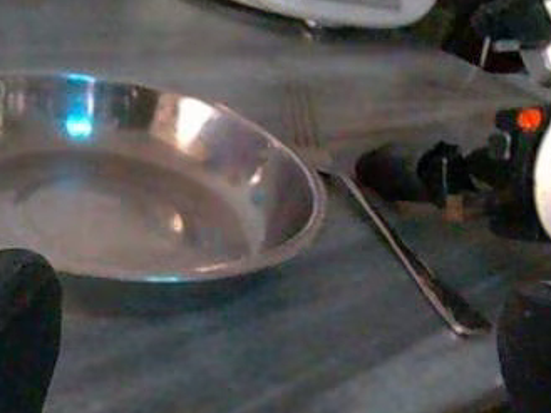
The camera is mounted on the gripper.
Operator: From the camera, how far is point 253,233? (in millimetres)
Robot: 273
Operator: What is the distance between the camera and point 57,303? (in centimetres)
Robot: 10.0
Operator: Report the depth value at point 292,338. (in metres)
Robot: 0.230
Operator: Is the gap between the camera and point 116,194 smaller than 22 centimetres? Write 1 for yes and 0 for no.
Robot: 0
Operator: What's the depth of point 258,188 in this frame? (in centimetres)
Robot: 29.2
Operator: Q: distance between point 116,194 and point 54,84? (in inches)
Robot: 2.3
